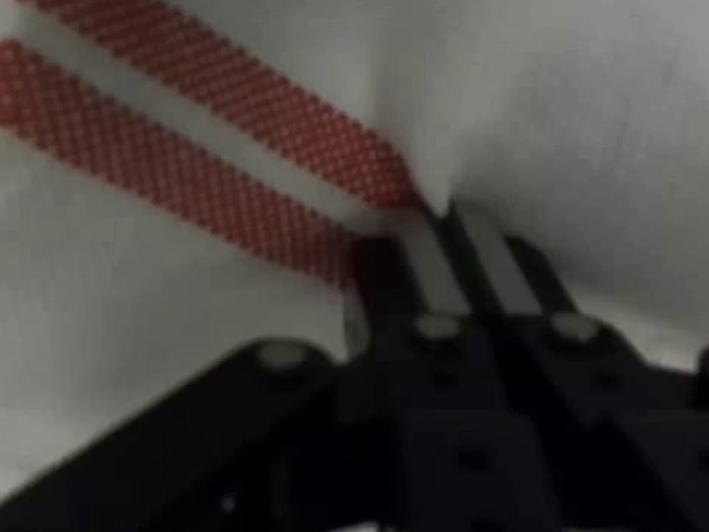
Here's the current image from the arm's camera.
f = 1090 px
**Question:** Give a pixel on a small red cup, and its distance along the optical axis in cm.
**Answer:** I can't tell, because I don't see any small red cup.

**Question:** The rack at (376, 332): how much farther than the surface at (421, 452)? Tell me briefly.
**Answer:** The camera can't see the rack from here.

**Question:** Find the towel and give the pixel.
**Answer:** (620, 26)

**Question:** Need depth of the surface at (20, 103) from the camera. Answer in a sentence.
**Answer:** The surface at (20, 103) has a depth from the camera of 15.6 centimetres.

